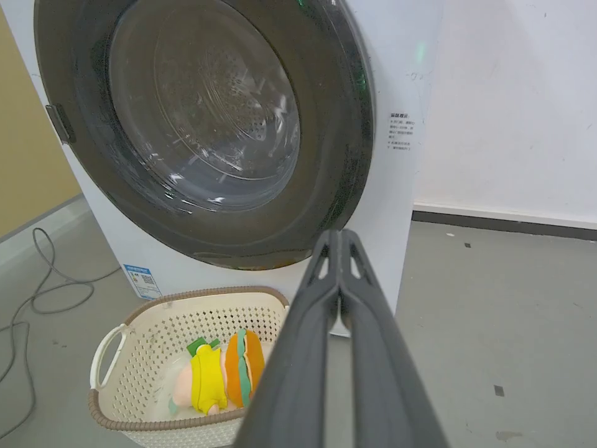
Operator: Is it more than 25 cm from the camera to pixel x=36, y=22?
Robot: Yes
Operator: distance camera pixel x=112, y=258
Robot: 99.3 cm
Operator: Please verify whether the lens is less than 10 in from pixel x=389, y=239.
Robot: No
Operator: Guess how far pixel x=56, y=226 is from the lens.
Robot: 114.9 cm
